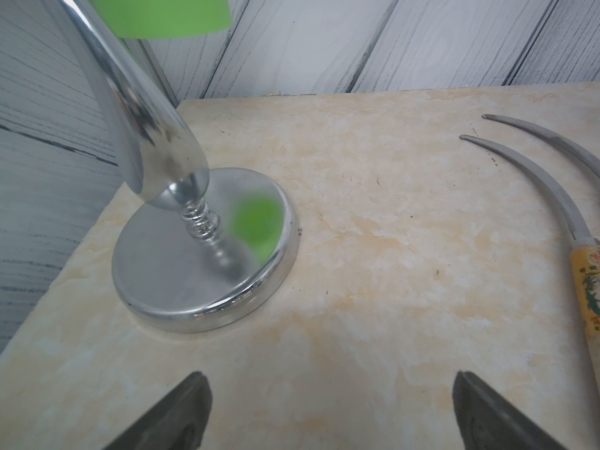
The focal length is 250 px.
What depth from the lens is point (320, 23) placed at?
298mm

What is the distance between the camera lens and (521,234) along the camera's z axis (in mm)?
187

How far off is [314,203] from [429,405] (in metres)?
0.165

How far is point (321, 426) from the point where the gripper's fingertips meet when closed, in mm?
63

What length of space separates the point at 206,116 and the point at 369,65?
22.7 centimetres

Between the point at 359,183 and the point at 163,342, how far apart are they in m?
0.199

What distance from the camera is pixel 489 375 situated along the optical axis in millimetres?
133

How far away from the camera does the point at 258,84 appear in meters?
0.344

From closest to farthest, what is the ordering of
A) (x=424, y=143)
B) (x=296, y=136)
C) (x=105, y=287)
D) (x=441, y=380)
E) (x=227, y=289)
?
1. (x=441, y=380)
2. (x=227, y=289)
3. (x=105, y=287)
4. (x=424, y=143)
5. (x=296, y=136)

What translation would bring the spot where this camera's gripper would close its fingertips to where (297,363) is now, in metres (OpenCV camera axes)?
(-0.011, 0.026, 0.062)

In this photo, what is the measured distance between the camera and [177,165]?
0.152m

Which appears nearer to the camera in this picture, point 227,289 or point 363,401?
point 363,401

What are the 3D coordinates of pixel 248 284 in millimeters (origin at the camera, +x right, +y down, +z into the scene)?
(-34, 38, 175)

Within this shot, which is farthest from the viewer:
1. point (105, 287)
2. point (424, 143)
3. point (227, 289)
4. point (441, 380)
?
point (424, 143)

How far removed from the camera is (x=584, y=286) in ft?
0.481

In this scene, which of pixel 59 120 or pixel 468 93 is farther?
pixel 468 93

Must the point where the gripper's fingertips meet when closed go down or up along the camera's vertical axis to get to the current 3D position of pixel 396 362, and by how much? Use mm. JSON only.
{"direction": "down", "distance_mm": 24}

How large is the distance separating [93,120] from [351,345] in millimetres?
369

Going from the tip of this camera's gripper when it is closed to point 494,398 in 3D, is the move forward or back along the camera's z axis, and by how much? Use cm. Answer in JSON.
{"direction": "back", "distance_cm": 2.4}

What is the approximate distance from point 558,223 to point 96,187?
18.50 inches

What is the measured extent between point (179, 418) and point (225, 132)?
1.013ft

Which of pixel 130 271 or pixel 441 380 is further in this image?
pixel 130 271

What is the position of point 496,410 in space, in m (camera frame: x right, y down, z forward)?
(0.056, 0.049, 0.063)

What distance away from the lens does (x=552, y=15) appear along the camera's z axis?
0.277 metres

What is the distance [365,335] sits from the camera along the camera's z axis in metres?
0.158

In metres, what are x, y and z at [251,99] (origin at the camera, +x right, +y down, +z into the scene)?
(-0.064, -0.159, 0.360)

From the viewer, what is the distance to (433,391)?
13.4 centimetres
